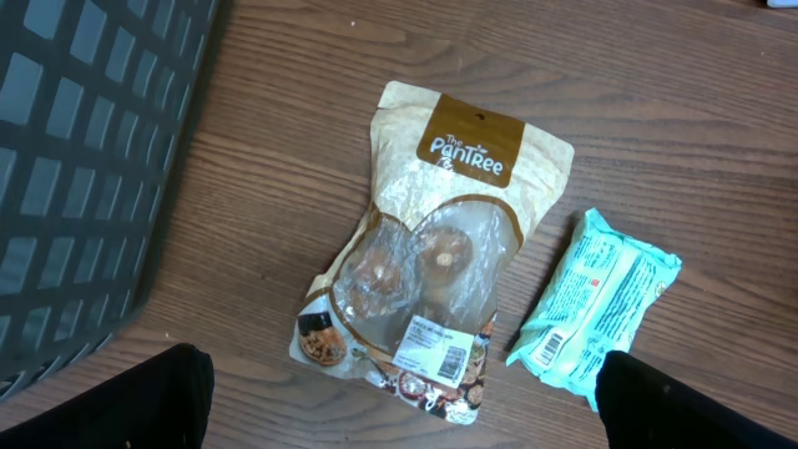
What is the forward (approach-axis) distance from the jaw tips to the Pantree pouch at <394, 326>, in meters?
0.150 meters.
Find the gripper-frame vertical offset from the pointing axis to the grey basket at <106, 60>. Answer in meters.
Up 0.059 meters.
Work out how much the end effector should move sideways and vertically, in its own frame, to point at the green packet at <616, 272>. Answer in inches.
Right 6.0 inches and down 3.2 inches.
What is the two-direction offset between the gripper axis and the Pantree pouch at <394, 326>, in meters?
Left 0.004 meters and down 0.113 meters.
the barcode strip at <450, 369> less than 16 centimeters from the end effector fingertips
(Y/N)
N.
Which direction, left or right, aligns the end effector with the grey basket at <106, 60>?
Left.
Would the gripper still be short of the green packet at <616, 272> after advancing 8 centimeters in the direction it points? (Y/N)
Y.
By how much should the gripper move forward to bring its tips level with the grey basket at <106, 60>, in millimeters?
136 millimeters.
